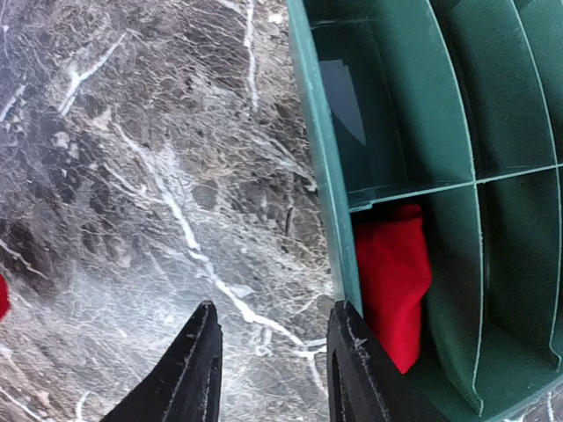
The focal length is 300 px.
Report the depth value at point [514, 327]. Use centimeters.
~14.4 centimeters.
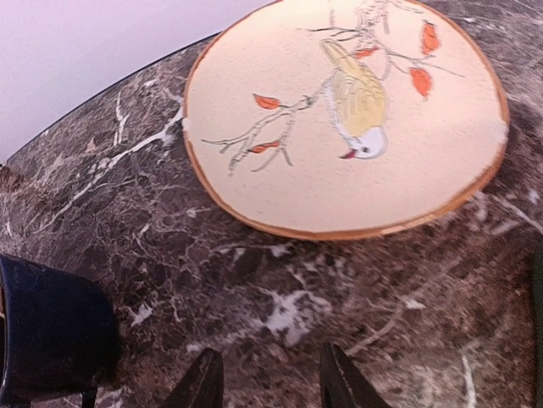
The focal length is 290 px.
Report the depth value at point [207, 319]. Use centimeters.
~15.1 centimeters.
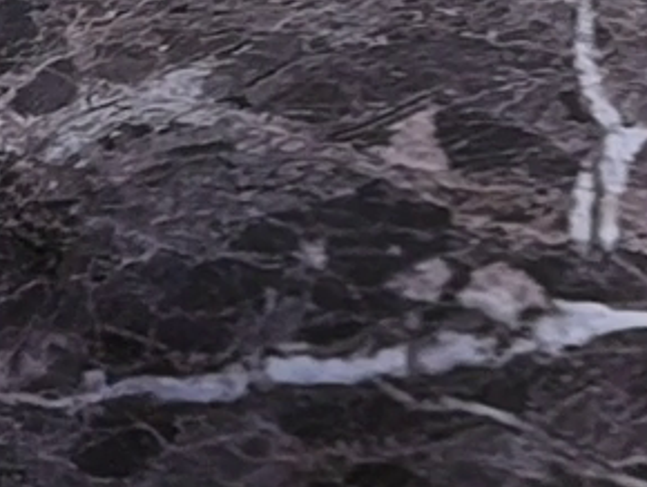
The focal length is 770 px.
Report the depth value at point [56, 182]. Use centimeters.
~15.4 centimeters.
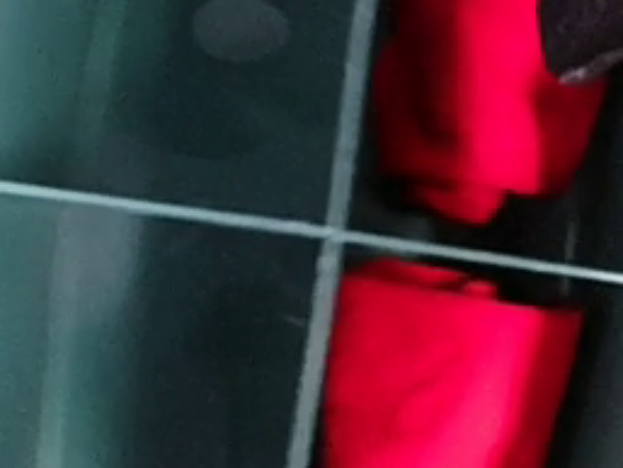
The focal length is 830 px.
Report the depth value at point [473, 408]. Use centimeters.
~14.2 centimeters.
